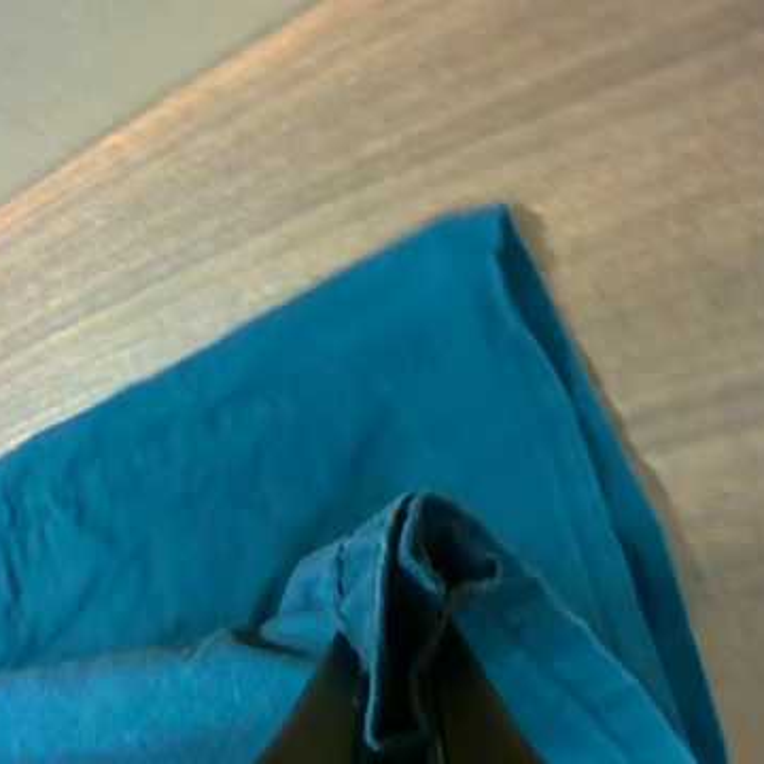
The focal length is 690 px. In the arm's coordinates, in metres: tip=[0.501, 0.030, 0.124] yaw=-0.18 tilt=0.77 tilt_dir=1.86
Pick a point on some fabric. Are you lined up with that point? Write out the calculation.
Fabric: at (113, 548)
Going straight down, the gripper lands at: (581, 586)
Error right in the image ≈ -0.200 m
Error up in the image ≈ 0.009 m
Image right, in the arm's axes = (cos(yaw), sin(yaw)) = (cos(-0.18), sin(-0.18)) = (0.984, -0.179)
Image up, in the arm's axes = (-sin(yaw), cos(yaw)) = (0.179, 0.984)
Move = error right × image right + error up × image up = -0.200 × (0.984, -0.179) + 0.009 × (0.179, 0.984) = (-0.195, 0.045) m
Goal = tip + move = (0.501, 0.030) + (-0.195, 0.045) = (0.306, 0.075) m
Distance to move = √((-0.195)² + 0.045²) = 0.200 m
Lined up (within 0.02 m)? 0.200 ≥ 0.02, so no
